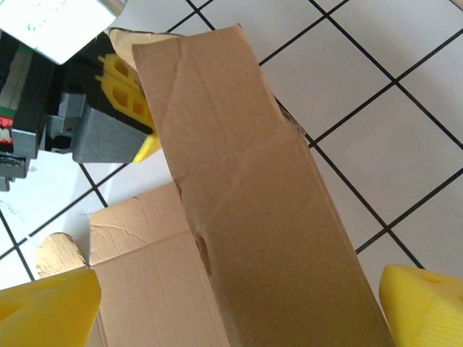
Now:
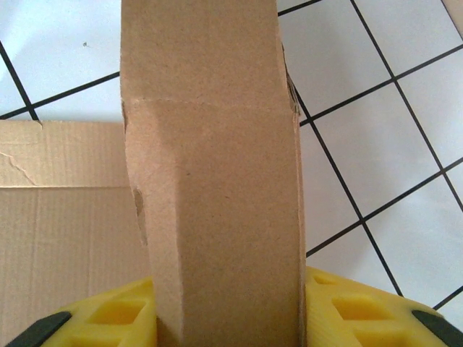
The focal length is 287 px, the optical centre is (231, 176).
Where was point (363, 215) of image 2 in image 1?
[387, 223]
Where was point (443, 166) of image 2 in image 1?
out of view
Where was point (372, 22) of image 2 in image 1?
[360, 35]
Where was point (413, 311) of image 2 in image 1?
on the gripper
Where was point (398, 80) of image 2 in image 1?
[400, 81]
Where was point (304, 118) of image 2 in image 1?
[308, 142]
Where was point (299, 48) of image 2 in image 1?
[291, 82]
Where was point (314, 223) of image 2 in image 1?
hidden
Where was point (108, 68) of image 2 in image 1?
hidden
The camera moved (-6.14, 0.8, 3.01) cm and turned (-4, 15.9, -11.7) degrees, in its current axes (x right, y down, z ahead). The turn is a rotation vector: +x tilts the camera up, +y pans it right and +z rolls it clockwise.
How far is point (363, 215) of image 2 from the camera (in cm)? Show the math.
Match in image 1: (387, 223)
Lens distortion: small
With the camera's turn undone = (387, 223) rotated by (4, -15.9, 11.7) degrees = (286, 219)
Shift in x = 286 − 363 = -77 px
Pixels from centre = 286 − 231 = 55 px
Depth = (focal length × move right − pixels from centre × move ahead) / shift = (287 × (-6.14) − 55 × 3.01) / (-77) = (-1762.18 − 165.55) / (-77) = -1927.73 / (-77) = 25.0 cm
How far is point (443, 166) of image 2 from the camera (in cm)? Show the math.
Match in image 1: out of view, so can't triangulate
Estimated depth ≈ 27.1 cm
